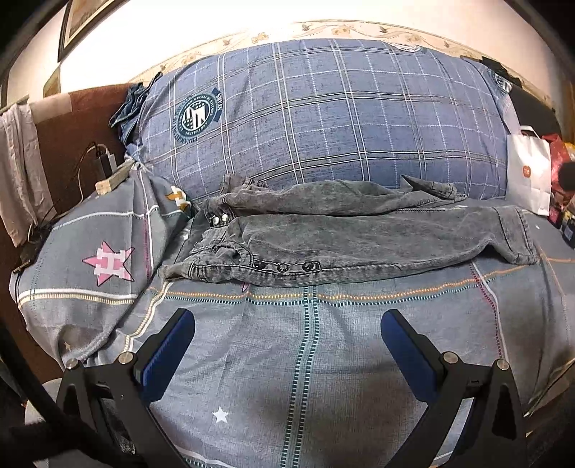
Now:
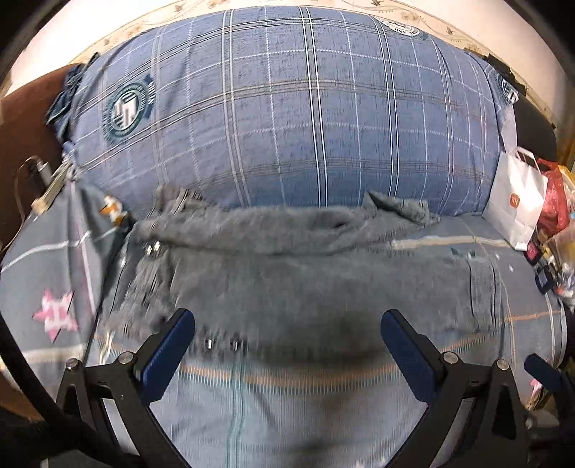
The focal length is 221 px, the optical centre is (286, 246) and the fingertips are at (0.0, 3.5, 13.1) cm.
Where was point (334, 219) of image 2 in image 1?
[380, 189]
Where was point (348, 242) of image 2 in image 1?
[393, 204]
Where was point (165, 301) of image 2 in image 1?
[236, 244]
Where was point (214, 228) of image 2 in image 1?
[282, 192]
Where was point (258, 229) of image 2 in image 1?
[319, 194]
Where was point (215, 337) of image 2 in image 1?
[287, 265]
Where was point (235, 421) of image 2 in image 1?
[308, 339]
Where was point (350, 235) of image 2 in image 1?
[394, 200]
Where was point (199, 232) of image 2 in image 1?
[270, 194]
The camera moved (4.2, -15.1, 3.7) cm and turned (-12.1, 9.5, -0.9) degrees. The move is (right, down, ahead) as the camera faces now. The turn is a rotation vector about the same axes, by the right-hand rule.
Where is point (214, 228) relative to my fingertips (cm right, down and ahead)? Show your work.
In image 1: (282, 192)
Lens distortion: small
Without the rotation = (282, 192) rotated by (12.1, -9.5, 0.9) degrees = (244, 137)
Parallax in y = 137 - 228 = -91 px
Pixels from centre = 137 - 246 = -109 px
Depth = (focal length × move down - pixels from centre × move ahead) / parallax = (221 × (-15.1) - (-109) × 3.7) / (-91) = (-3337.1 - (-403.3)) / (-91) = -2933.8 / (-91) = 32.2 cm
Right of the camera ≈ -11.1 cm
Down from the camera ≈ -2.9 cm
Offset = (right, down, depth) - fingertips = (-11.1, -2.9, 32.2) - (0.0, 3.5, 13.1) = (-11.1, -6.4, 19.1) cm
Would closing now pinch that exact spot? no
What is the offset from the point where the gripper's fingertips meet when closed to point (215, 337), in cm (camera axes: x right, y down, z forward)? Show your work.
In image 1: (287, 265)
Lens distortion: too large to triangulate
Depth ≈ 24.8 cm
Right of the camera ≈ -8.8 cm
Down from the camera ≈ 11.3 cm
Offset = (right, down, depth) - fingertips = (-8.8, 11.3, 24.8) - (0.0, 3.5, 13.1) = (-8.8, 7.8, 11.7) cm
Would closing now pinch that exact spot? no
